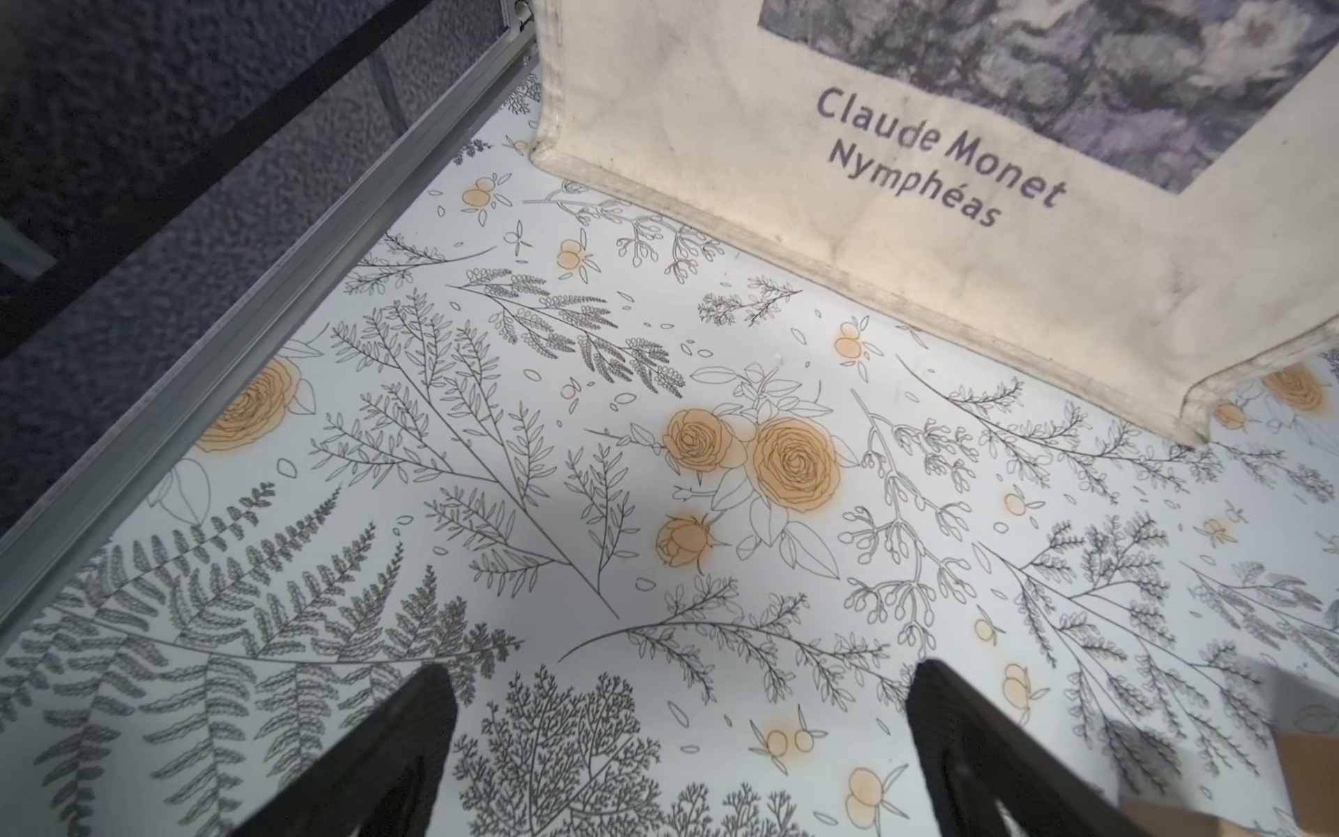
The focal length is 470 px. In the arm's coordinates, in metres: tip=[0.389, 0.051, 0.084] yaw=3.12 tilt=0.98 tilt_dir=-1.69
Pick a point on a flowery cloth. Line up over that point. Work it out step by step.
Flowery cloth: at (588, 466)
Spot straight below the gripper: (646, 686)
Gap right in the picture ≈ -0.026 m
Gap up in the picture ≈ 0.070 m
Picture right, in the arm's axes = (cos(yaw), sin(yaw)) = (cos(3.12), sin(3.12)) = (-1.000, 0.022)
Picture up, in the arm's axes = (-sin(yaw), cos(yaw)) = (-0.022, -1.000)
Move = gap right * picture right + gap up * picture up = -0.026 * (-1.000, 0.022) + 0.070 * (-0.022, -1.000) = (0.024, -0.071) m
New position = tip + move = (0.389, 0.051) + (0.024, -0.071) = (0.413, -0.020) m
Distance to move = sqrt(0.024^2 + (-0.071)^2) = 0.075 m
Lined up before moving (within 0.02 m)? 0.075 >= 0.02, so no
